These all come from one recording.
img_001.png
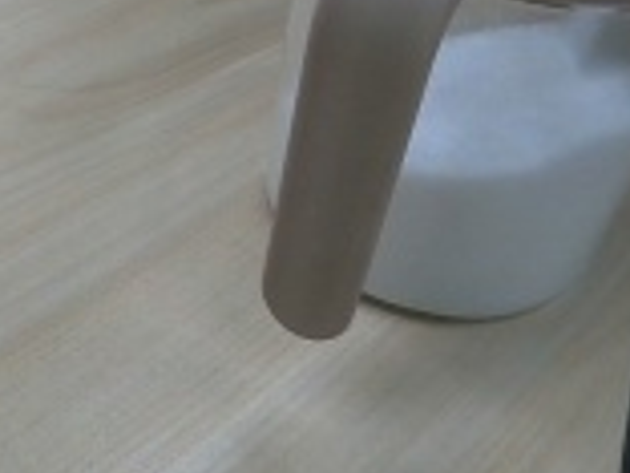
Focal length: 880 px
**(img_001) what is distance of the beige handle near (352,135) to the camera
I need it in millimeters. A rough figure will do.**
I'd estimate 129 mm.

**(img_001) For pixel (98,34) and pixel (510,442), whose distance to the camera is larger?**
Pixel (98,34) is more distant.

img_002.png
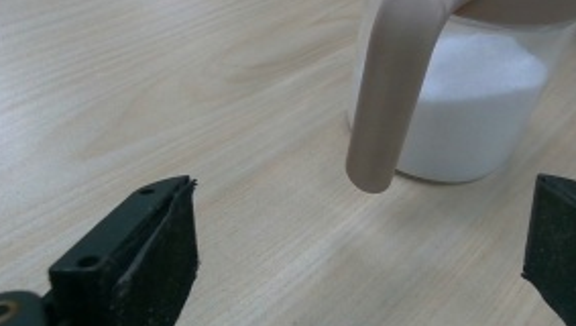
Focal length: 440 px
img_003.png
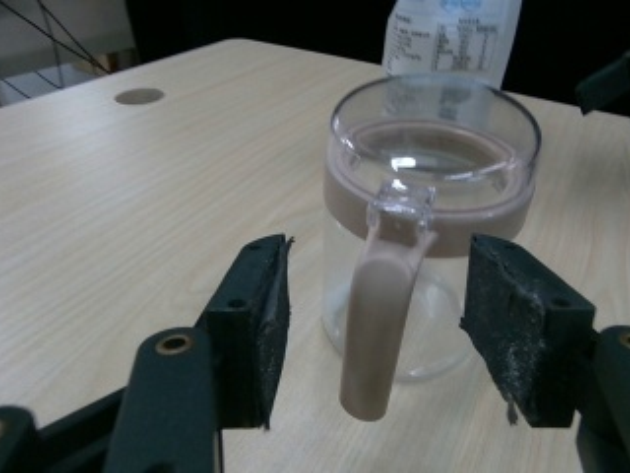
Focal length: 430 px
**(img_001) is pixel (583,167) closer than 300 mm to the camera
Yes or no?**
Yes.

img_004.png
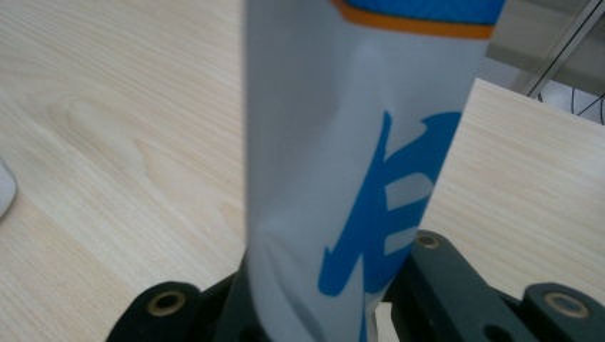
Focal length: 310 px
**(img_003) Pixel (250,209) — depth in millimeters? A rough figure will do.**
299 mm from the camera.

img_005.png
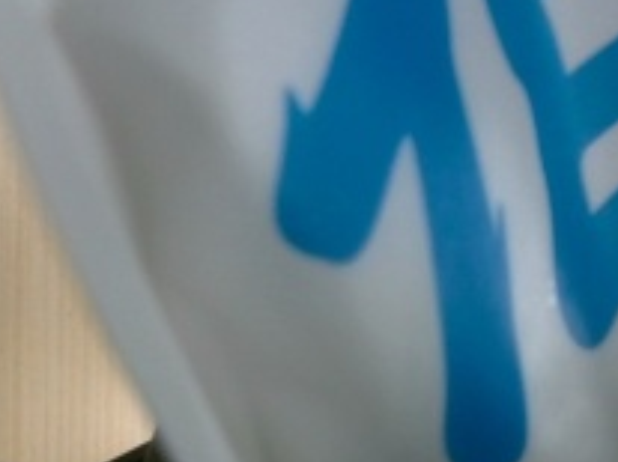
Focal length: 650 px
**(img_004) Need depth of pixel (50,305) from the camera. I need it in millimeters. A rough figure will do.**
Looks like 141 mm.

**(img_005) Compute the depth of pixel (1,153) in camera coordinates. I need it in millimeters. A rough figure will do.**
Close to 212 mm.

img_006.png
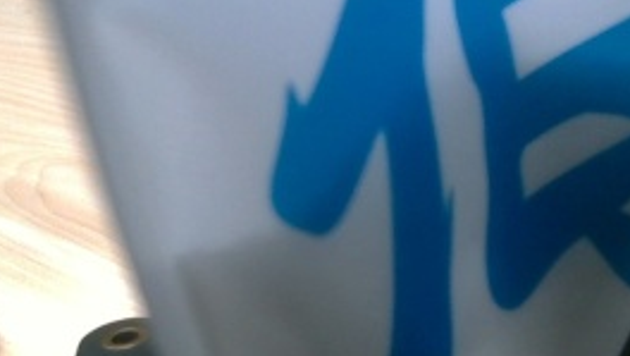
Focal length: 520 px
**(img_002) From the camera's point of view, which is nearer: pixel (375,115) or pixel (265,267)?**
Pretty sure it's pixel (375,115).

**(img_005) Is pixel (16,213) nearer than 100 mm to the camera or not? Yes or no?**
No.

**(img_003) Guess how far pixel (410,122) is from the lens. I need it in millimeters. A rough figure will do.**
Estimated at 173 mm.

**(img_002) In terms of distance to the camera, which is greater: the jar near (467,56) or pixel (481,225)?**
Pixel (481,225).

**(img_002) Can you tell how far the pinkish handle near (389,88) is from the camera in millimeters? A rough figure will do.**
Depth: 125 mm.

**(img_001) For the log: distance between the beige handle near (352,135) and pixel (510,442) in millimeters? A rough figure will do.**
Just about 78 mm.

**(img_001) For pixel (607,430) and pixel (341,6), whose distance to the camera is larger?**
Pixel (607,430), it's more distant.

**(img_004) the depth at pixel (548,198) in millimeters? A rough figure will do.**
Close to 246 mm.

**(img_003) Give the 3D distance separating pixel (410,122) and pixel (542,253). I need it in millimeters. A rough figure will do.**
149 mm

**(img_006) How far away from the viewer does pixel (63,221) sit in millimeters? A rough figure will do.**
210 mm, roughly.

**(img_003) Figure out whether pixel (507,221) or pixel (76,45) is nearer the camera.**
Pixel (507,221).

